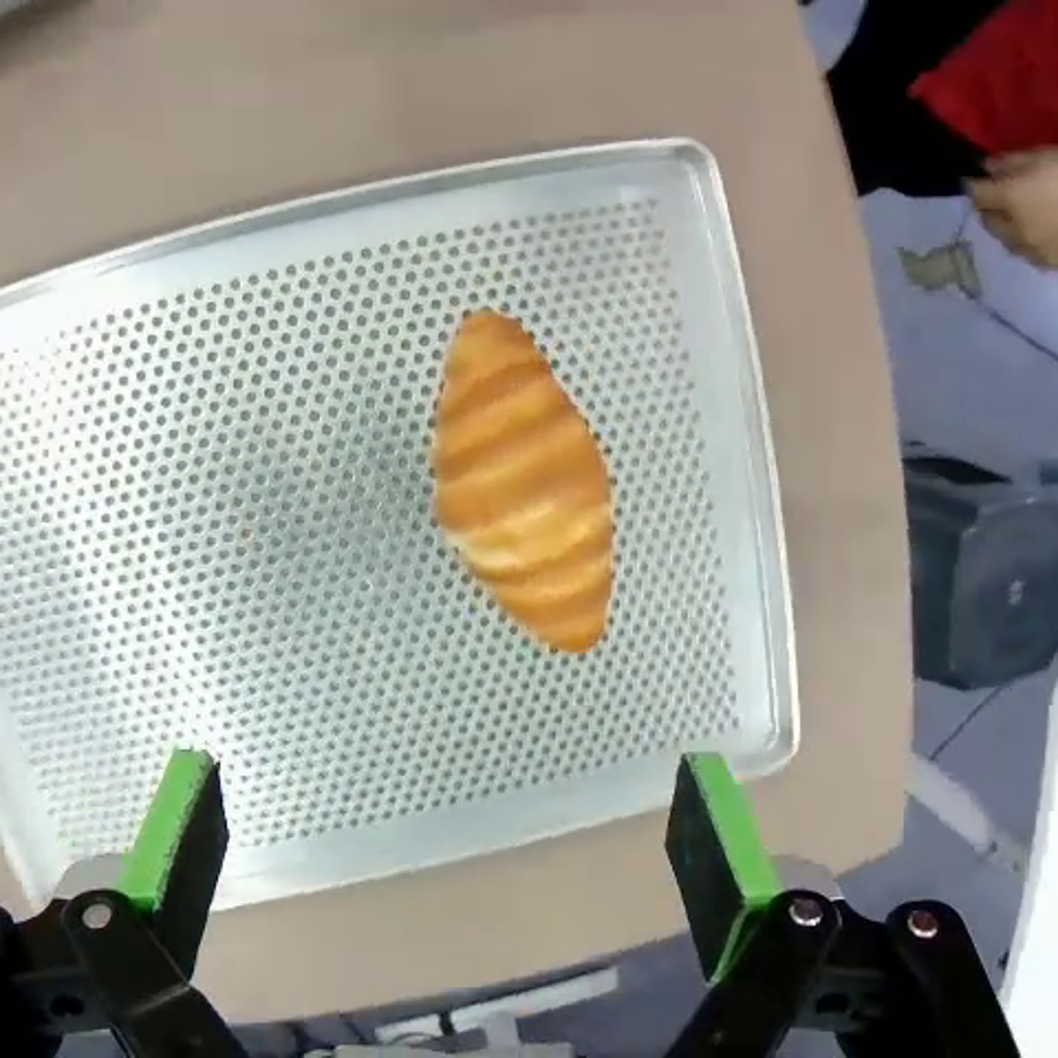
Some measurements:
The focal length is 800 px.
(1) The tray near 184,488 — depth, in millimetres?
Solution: approximately 333 millimetres
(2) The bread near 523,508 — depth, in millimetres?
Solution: approximately 302 millimetres
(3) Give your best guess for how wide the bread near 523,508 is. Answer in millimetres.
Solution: approximately 69 millimetres
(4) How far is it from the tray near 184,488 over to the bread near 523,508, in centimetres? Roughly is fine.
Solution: approximately 15 centimetres
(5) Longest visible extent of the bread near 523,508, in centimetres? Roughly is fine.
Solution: approximately 13 centimetres
